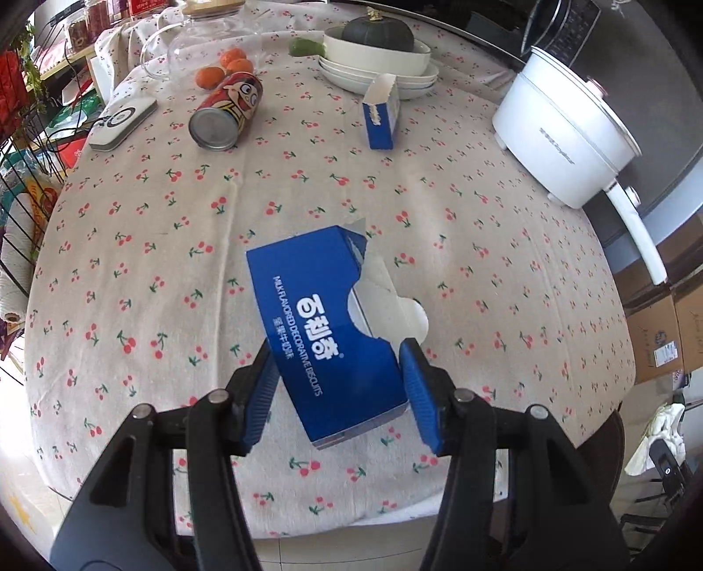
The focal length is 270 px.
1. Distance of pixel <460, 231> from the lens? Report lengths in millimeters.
Around 214 millimeters
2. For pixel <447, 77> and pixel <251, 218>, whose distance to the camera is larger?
Pixel <447, 77>
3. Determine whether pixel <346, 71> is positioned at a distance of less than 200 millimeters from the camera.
No
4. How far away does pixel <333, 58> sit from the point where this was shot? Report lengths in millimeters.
Around 264 millimeters
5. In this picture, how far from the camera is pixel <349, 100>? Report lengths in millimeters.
Around 290 millimeters
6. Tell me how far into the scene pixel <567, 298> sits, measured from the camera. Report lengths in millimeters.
Around 216 millimeters
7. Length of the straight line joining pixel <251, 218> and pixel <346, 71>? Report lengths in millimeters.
Around 231 millimeters
